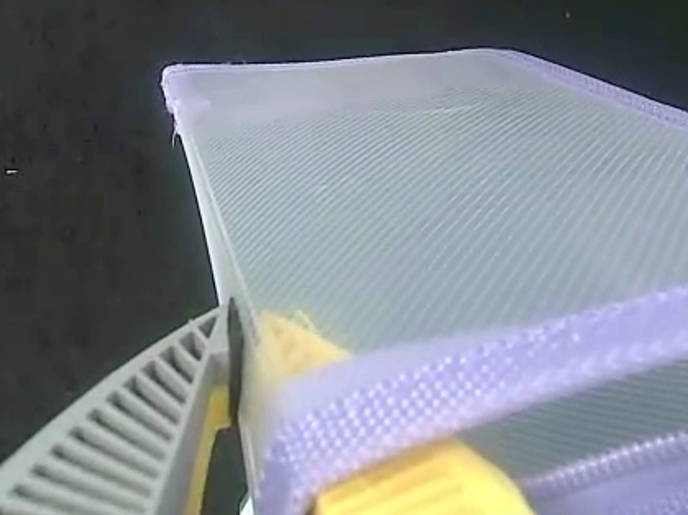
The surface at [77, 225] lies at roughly 26.3 centimetres from the camera.
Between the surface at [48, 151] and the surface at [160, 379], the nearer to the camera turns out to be the surface at [160, 379].
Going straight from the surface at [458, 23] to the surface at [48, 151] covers 15.6 centimetres.
